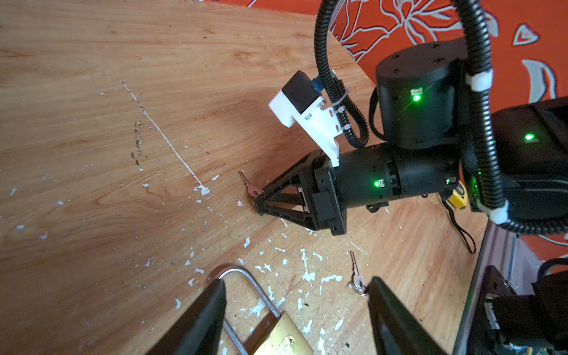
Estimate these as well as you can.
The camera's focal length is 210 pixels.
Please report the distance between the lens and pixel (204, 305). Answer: That's 8.0 cm.
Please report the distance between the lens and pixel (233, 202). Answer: That's 26.7 cm.
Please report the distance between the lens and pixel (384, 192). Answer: That's 19.1 cm.
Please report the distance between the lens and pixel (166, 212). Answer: That's 23.3 cm.
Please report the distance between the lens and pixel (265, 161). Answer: That's 31.4 cm.
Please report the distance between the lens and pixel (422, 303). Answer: That's 30.6 cm.
